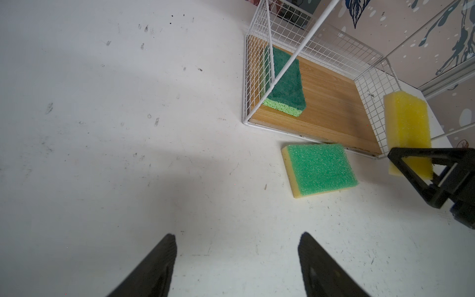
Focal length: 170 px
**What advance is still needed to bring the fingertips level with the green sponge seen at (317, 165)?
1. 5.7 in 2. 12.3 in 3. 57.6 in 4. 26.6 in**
1

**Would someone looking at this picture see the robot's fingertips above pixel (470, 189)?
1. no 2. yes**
1

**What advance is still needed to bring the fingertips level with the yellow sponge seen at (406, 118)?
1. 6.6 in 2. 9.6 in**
1

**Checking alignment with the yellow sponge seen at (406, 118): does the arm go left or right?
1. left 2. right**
2

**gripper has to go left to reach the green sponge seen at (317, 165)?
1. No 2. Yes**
1

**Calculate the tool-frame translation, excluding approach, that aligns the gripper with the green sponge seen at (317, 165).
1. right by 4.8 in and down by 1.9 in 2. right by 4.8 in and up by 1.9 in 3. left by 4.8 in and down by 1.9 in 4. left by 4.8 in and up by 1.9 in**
1

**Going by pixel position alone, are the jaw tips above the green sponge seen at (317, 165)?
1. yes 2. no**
2

